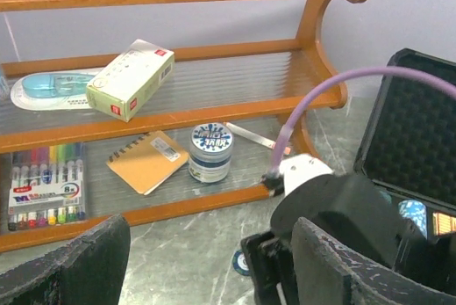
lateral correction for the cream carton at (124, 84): left
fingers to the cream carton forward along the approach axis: 27.4 centimetres
